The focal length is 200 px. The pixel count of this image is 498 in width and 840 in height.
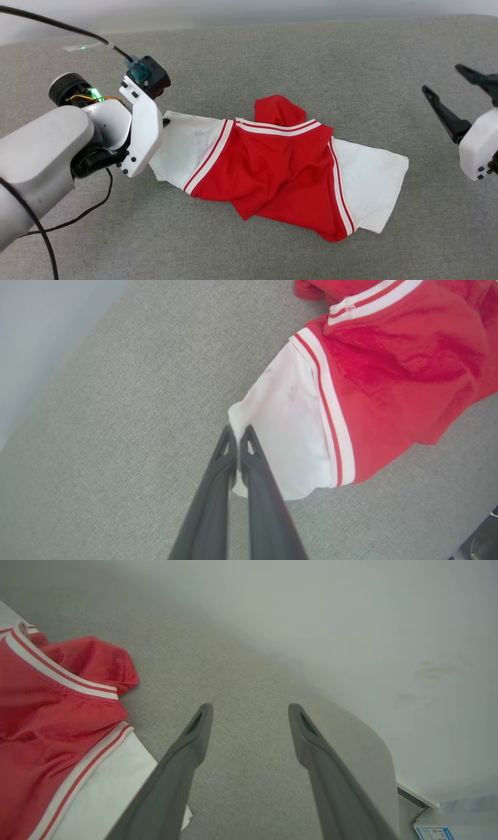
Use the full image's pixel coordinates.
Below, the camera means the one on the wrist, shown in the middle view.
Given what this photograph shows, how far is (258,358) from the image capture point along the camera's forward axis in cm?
20.2

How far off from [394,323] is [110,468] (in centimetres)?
30.9

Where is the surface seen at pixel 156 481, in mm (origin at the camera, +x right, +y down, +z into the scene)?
(-100, 66, 210)

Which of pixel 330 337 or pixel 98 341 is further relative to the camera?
pixel 98 341

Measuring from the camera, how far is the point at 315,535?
0.628 ft

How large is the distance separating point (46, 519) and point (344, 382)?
0.38 m

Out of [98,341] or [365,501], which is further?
[98,341]

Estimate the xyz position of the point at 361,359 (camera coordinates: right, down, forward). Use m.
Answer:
(0.094, -0.050, 0.159)

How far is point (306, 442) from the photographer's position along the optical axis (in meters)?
0.16

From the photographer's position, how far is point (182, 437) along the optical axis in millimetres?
208

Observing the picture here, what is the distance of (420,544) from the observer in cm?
19.2

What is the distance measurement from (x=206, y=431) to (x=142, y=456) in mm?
80

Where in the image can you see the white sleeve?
(289, 437)

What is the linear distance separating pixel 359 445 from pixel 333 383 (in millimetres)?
54

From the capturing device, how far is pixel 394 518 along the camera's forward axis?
189 mm

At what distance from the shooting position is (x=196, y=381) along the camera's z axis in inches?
8.28

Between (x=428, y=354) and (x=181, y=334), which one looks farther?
(x=181, y=334)

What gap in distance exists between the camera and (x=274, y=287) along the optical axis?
205mm
